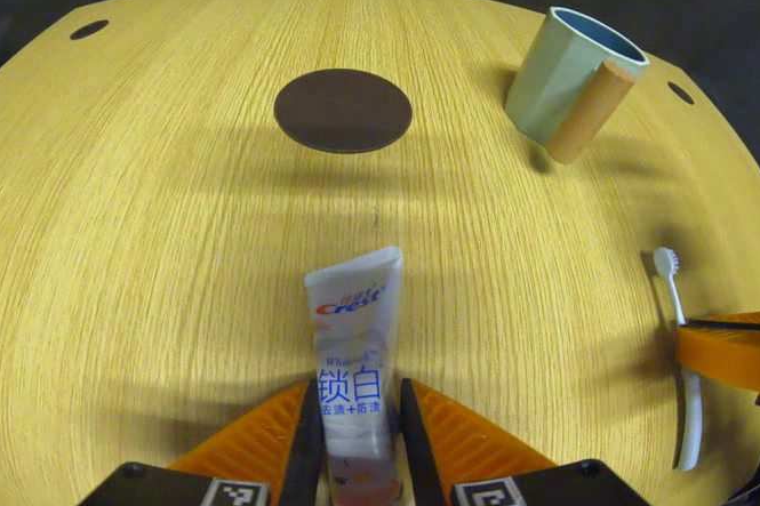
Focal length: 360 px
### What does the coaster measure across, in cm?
Approximately 9.1 cm

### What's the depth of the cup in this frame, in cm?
Approximately 18.5 cm

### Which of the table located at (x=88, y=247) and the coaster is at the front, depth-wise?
The table

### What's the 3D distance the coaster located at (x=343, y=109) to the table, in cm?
Approximately 18.4 cm

